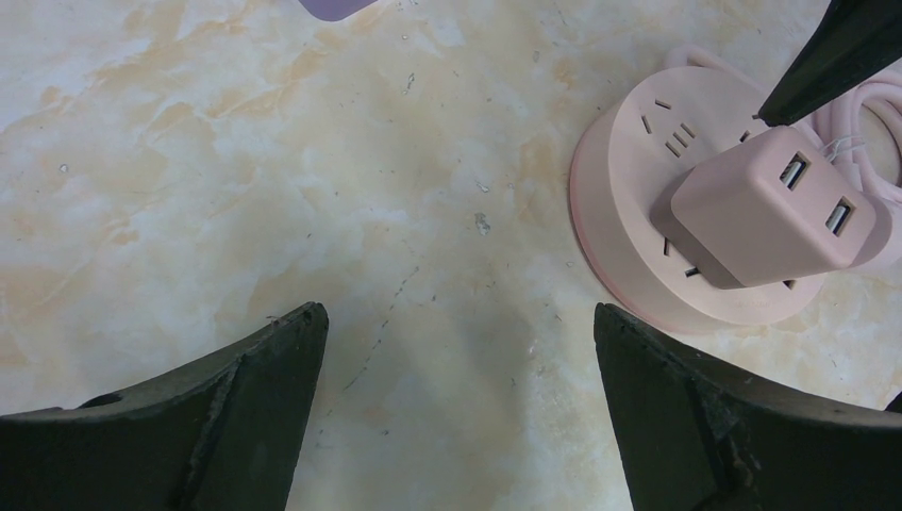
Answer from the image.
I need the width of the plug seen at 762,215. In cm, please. ~5.1 cm
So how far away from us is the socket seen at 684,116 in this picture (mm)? ~182 mm
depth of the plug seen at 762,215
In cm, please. ~12.8 cm
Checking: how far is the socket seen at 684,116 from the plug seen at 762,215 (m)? ~0.070 m
